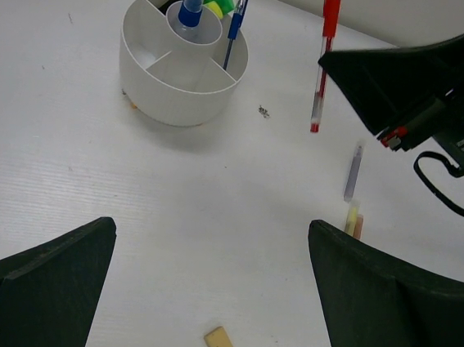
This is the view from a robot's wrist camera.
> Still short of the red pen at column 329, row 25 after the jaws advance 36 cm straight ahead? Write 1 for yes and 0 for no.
0
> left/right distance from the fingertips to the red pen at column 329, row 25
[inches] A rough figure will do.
4 in to the right.
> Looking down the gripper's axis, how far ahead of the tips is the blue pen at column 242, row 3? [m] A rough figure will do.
0.32 m.
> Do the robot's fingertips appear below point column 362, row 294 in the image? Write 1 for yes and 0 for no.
0.
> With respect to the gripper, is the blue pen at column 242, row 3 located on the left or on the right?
Right.
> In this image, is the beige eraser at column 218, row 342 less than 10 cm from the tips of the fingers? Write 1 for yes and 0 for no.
0
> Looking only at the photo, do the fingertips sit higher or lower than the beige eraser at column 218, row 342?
Higher.
